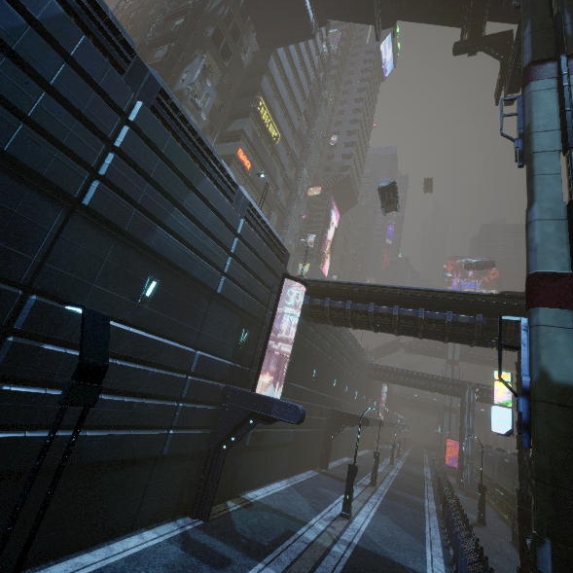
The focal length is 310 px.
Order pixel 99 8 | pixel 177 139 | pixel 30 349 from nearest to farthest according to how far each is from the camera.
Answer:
pixel 30 349, pixel 99 8, pixel 177 139

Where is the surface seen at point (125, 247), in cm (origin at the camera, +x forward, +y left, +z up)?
(899, 466, 114)

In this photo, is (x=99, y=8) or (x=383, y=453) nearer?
(x=99, y=8)

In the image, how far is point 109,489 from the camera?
367 inches

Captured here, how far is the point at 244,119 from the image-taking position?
1173 inches

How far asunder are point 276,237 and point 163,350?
9573 millimetres

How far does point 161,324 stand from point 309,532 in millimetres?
11197

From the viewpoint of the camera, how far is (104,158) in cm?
814

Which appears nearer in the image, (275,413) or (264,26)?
(275,413)

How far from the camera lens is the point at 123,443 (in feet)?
30.6

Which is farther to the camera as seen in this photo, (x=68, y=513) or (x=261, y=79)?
(x=261, y=79)

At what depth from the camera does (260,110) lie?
3110cm

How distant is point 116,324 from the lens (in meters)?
8.79

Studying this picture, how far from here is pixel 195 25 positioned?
2653 centimetres

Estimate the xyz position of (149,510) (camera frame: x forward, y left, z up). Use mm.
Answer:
(10790, 4640, -7558)

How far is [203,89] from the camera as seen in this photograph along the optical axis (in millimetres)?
26316

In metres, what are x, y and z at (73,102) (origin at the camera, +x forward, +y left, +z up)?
(7.18, 4.98, 4.31)

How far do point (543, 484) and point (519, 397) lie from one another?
1954 mm

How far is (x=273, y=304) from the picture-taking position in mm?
17195

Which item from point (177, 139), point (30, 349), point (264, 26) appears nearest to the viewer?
point (30, 349)

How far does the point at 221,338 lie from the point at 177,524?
678 cm

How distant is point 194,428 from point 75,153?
403 inches

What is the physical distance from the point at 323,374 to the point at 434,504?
13.0 metres
